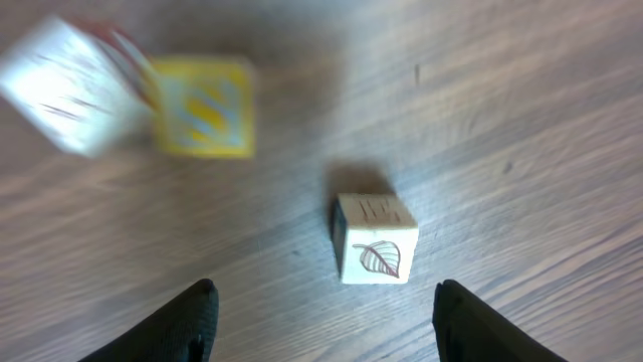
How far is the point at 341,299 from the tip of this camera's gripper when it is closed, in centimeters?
9.5

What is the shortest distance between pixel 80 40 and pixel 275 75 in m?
0.064

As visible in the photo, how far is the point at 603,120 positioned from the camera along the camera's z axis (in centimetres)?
15.3

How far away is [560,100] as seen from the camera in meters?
0.147

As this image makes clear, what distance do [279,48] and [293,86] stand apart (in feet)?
0.051

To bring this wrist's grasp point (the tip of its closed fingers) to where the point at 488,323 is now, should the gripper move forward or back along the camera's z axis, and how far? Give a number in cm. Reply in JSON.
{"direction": "back", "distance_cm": 2.7}

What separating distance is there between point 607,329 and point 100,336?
1.040 feet

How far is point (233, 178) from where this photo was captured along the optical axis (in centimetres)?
14.8

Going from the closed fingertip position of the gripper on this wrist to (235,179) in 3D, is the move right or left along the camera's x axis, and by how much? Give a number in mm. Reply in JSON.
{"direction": "left", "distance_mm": 39}

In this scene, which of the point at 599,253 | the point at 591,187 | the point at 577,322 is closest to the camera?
the point at 591,187

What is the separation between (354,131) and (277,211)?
0.053 m

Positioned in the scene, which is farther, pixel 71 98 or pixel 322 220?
pixel 322 220

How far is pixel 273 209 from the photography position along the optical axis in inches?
6.17

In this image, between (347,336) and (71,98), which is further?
(347,336)

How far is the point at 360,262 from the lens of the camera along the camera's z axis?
13.6 cm

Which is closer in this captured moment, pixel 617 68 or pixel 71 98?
pixel 71 98

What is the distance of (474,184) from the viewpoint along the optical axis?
6.34 inches

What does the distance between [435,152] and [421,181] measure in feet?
0.051

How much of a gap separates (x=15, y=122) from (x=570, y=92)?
236 millimetres

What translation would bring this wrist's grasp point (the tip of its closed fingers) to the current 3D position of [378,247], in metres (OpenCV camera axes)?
(0.024, -0.007, 0.039)

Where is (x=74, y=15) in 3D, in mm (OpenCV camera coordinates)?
(-90, -60, 117)

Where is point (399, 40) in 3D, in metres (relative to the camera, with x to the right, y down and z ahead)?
(0.031, -0.057, 0.131)

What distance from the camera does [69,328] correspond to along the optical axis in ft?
0.573

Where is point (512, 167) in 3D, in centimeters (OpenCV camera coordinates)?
(9.3, -0.7, 15.9)

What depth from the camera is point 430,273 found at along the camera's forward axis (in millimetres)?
182

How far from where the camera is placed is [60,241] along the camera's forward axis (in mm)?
153

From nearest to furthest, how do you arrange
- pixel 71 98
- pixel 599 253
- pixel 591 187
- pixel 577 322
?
pixel 71 98
pixel 591 187
pixel 599 253
pixel 577 322
